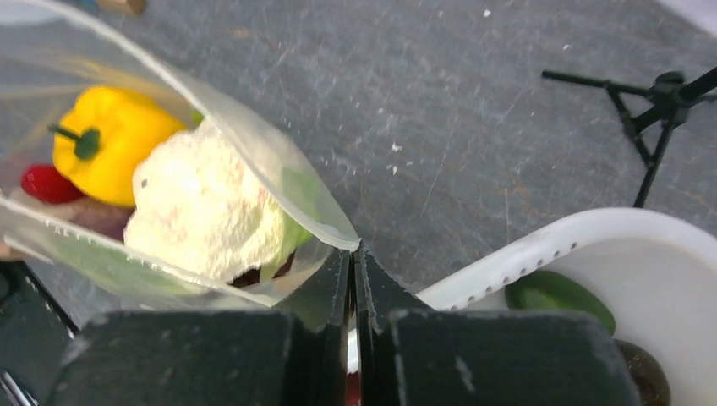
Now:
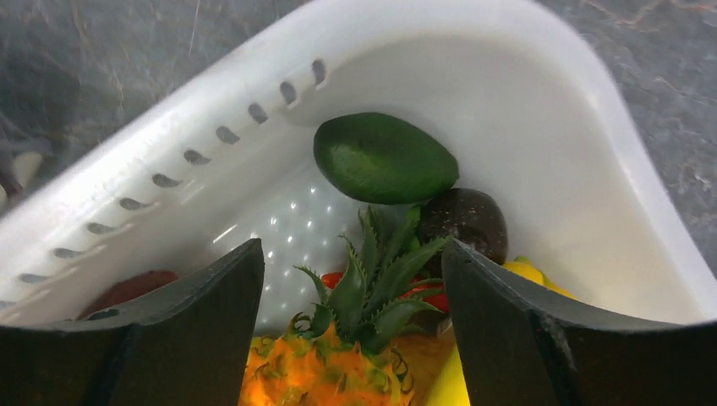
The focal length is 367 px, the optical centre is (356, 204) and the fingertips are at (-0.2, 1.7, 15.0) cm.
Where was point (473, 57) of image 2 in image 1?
[651, 248]
